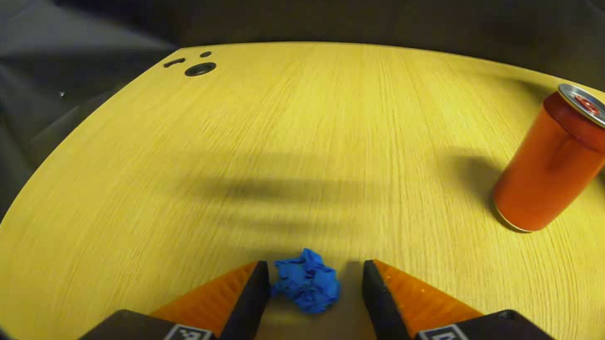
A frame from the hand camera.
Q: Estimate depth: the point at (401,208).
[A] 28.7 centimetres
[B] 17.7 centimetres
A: B
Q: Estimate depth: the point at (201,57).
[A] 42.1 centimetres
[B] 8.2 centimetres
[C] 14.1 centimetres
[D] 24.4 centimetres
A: A
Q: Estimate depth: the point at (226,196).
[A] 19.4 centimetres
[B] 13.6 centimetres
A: A
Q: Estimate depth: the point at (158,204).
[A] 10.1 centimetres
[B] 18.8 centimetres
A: B
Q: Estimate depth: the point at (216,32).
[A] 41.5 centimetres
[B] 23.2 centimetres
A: A
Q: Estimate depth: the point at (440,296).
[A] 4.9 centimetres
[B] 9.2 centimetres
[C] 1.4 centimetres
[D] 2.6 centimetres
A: B
